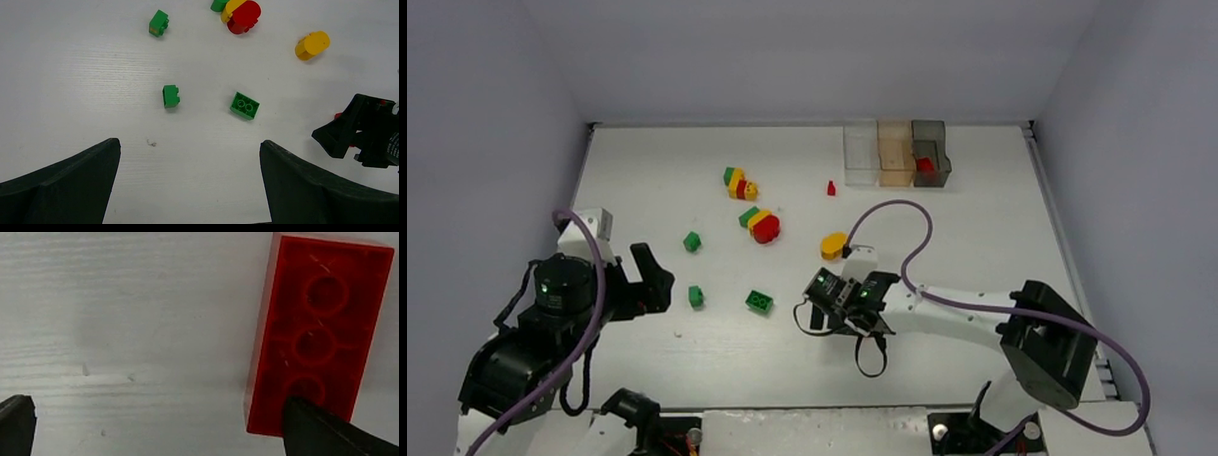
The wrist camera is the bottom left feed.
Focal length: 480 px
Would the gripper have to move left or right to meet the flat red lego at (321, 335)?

Right.

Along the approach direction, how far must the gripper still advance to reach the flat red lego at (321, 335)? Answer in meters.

0.012 meters.

